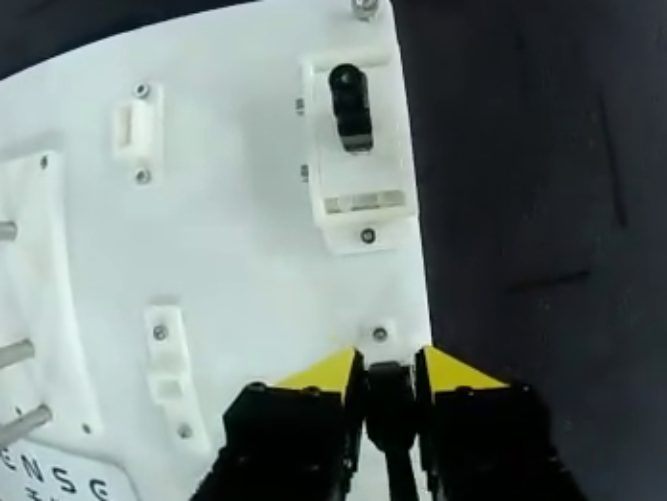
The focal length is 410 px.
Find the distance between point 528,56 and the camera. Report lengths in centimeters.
About 13.0cm from the camera.
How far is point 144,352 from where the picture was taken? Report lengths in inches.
It's 5.5in away.
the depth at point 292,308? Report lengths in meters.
0.134m from the camera.
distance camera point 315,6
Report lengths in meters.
Roughly 0.127m from the viewpoint.
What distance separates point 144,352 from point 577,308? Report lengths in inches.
My estimate is 6.5in.
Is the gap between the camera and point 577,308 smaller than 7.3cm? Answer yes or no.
No
